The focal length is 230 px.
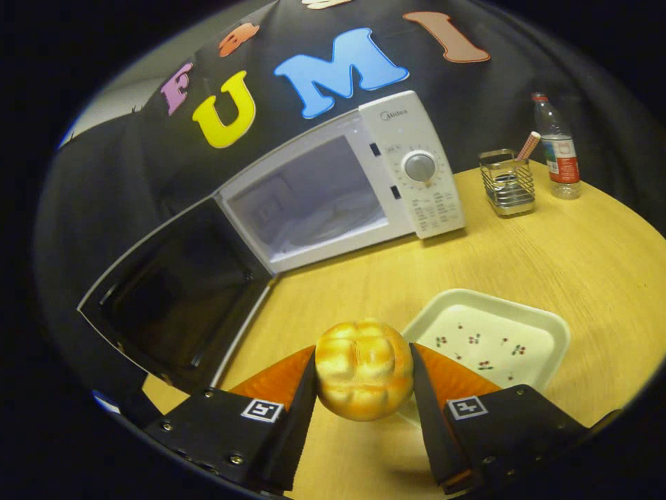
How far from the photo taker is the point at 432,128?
214mm

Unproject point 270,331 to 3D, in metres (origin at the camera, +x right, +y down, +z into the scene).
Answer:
(-0.106, 0.149, 0.339)

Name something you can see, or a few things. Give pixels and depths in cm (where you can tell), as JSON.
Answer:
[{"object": "bottle", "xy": [558, 150]}, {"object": "microwave", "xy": [345, 188]}, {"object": "dial", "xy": [420, 167], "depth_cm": 24.3}, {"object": "bread roll", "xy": [364, 369], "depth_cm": 9.9}, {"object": "counter", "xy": [540, 256], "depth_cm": 18.2}]

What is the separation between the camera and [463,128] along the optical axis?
42.4 cm

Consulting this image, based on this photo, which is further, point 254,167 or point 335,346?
point 254,167

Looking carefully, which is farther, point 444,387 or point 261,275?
point 261,275

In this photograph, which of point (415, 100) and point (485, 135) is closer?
point (415, 100)

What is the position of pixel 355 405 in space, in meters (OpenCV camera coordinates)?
(0.008, 0.087, 0.086)

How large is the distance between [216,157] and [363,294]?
79.6 cm

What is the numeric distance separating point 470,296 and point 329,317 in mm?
185

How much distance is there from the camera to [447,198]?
264 millimetres

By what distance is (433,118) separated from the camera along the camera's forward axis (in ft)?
1.435

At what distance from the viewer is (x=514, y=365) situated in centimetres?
11.5

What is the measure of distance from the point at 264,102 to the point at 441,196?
648 mm

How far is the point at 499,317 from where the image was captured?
0.162 meters

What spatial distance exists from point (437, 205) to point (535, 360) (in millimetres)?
242

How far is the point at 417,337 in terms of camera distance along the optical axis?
19.9cm

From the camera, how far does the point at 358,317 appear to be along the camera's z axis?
27.4cm
